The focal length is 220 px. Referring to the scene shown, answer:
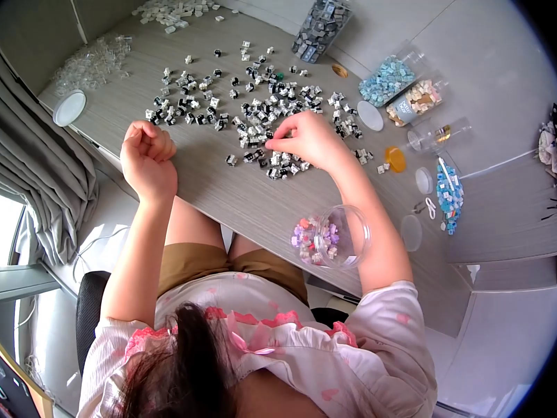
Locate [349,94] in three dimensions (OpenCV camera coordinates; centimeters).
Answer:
(17.6, -27.3, 44.2)

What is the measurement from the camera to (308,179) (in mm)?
362

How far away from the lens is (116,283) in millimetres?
227

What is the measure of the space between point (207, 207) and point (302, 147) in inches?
6.38

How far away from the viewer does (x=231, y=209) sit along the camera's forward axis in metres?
0.31

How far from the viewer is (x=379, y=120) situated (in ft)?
1.47

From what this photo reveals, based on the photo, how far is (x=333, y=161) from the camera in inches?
10.95

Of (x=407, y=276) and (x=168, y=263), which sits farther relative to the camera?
(x=168, y=263)

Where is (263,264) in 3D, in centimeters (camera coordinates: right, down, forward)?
(-3.3, 12.6, 47.9)

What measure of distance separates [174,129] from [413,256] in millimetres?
555

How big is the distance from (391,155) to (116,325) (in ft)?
2.01

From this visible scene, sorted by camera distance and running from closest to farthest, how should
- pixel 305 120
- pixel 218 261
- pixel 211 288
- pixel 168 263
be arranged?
pixel 305 120 < pixel 211 288 < pixel 168 263 < pixel 218 261

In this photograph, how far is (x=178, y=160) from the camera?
0.30 m

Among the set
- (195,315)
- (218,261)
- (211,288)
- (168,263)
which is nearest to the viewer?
(195,315)

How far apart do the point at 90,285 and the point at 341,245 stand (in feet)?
1.49

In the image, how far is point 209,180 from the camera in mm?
309

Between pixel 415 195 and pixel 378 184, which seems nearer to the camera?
pixel 378 184

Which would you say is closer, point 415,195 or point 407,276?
point 407,276

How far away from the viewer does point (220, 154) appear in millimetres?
318

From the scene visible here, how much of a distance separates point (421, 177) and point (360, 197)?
346 mm

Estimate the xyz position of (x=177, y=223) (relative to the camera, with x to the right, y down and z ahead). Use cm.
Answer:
(-22.0, 3.3, 43.3)

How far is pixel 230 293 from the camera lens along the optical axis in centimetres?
33.4

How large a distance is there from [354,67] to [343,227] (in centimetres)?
42.7
